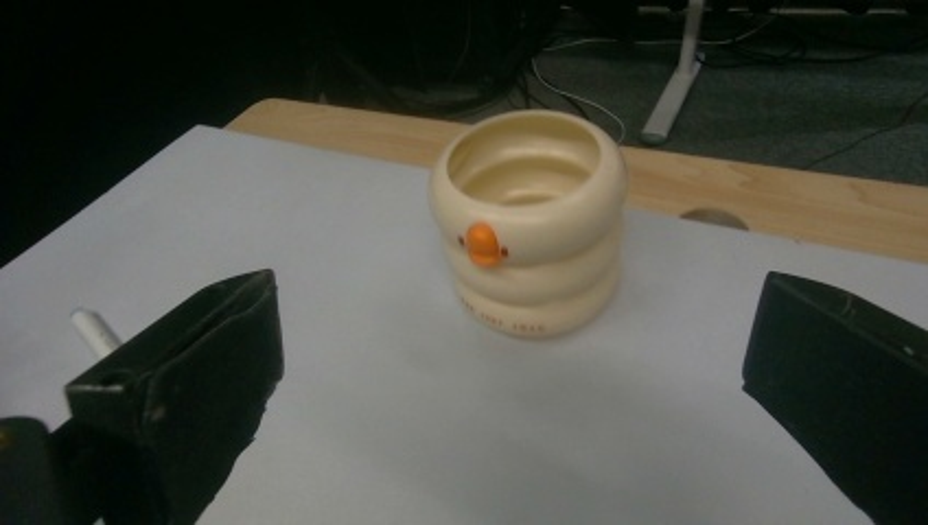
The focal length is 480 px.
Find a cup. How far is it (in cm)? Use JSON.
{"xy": [530, 222], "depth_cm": 21.5}
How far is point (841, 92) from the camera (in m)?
1.41
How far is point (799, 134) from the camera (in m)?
1.32
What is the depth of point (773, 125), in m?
1.37
